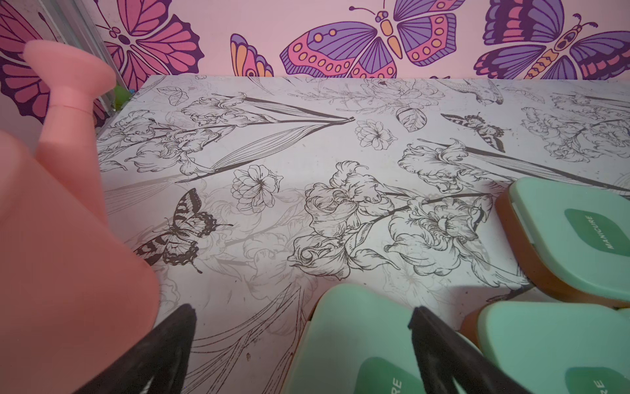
Input: In which direction and by how much should the end effector translate sideways to align with the lid at 554,220? Roughly is fine.
Output: Right 218 millimetres
Input: How far in the gripper's pointing direction does the lid at 554,220 lie beyond the fingertips? Roughly is fine.
Output: 98 millimetres
